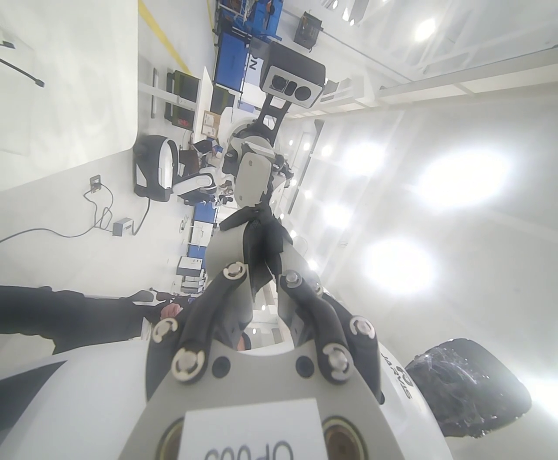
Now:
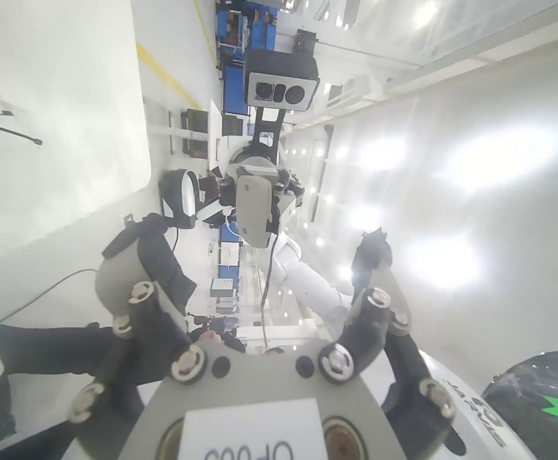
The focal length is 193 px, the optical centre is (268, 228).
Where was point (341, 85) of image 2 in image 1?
[338, 82]
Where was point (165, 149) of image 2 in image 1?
[145, 110]
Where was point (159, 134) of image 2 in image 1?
[140, 92]
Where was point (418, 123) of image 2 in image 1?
[399, 136]
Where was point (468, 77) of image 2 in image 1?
[449, 102]
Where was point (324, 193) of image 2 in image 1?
[304, 187]
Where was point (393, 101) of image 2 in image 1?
[382, 110]
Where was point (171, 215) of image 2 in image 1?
[143, 184]
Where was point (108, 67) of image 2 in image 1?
[106, 8]
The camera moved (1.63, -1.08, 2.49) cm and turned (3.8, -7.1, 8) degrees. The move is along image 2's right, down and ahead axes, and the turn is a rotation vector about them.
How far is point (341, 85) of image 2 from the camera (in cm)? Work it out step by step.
In image 1: (338, 82)
Lens distortion: small
Without the rotation = (338, 82) rotated by (-3.8, 7.1, -8) degrees = (342, 85)
Shift in x = 342 - 341 = 1 px, too small to triangulate
Depth by eye ≈ 520.2 cm
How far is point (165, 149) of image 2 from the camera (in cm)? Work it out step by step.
In image 1: (145, 110)
Lens distortion: small
Without the rotation = (145, 110) rotated by (-3.8, 7.1, -8) degrees = (167, 149)
Shift in x = 167 - 165 = 2 px, too small to triangulate
Depth by eye ≈ 220.8 cm
